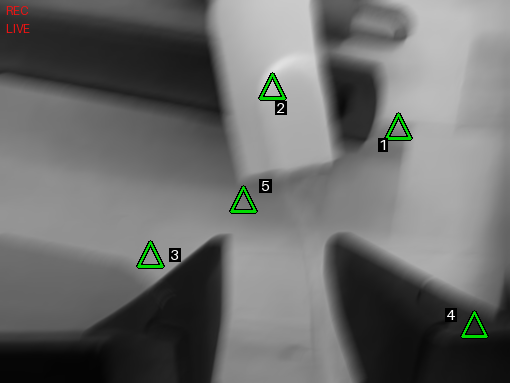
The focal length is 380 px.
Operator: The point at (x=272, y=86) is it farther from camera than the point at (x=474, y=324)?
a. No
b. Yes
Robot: b
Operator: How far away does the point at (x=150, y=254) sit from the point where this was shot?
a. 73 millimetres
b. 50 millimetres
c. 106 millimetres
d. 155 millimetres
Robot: d
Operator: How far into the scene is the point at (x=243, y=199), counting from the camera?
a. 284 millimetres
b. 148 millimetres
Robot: b
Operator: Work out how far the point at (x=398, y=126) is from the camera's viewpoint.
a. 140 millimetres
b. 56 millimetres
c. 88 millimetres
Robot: a
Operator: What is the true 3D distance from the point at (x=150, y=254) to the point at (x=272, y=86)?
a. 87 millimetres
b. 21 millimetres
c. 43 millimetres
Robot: a
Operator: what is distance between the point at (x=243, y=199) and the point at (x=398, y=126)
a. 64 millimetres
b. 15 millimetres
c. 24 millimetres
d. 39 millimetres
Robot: a
